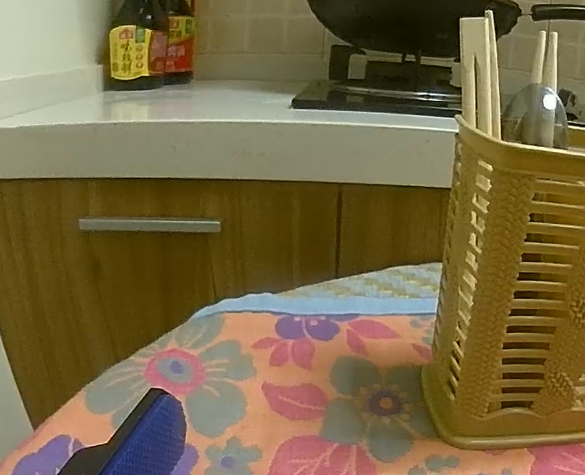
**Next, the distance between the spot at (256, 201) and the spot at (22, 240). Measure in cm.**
25.9 cm

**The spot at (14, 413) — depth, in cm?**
55.5 cm

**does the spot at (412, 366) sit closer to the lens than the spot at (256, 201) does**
yes

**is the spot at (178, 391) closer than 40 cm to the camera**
yes

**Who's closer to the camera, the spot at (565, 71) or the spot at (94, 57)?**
the spot at (94, 57)

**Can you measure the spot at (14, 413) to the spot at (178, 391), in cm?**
43.9 cm

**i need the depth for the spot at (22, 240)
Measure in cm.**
48.8 cm

